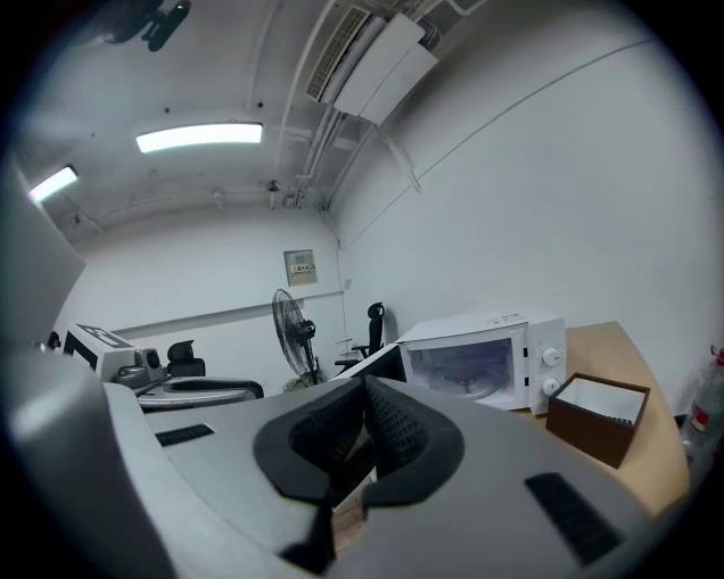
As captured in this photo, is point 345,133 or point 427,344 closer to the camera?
point 427,344

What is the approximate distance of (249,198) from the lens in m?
2.345

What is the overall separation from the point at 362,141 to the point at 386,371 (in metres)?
2.557

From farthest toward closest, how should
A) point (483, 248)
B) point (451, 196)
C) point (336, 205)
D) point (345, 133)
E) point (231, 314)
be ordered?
1. point (336, 205)
2. point (231, 314)
3. point (345, 133)
4. point (451, 196)
5. point (483, 248)

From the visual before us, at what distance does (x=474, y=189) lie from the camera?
105.6 cm

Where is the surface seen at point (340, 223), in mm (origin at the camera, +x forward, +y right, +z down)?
(2898, -368, -1153)

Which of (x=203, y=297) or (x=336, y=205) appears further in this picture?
(x=336, y=205)

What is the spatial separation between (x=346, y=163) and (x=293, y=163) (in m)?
0.781

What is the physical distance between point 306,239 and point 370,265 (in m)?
1.312

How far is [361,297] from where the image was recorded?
2.599 meters

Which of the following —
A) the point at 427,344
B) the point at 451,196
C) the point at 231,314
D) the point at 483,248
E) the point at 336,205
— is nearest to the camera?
the point at 427,344

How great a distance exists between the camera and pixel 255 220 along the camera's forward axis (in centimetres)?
248.5

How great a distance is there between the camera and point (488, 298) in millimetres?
1098

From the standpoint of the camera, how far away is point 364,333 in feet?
8.453

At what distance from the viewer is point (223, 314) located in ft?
6.984

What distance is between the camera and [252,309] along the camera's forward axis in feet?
7.679

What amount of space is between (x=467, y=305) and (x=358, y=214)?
75.90 inches

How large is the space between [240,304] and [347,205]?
223.9 centimetres

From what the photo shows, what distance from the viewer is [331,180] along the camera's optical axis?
8.415ft

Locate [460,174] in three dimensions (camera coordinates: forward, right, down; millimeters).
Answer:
(1116, 778, -916)

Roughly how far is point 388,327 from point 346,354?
110.8 cm

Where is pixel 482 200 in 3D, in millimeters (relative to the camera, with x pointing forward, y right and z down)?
(1028, 870, -649)
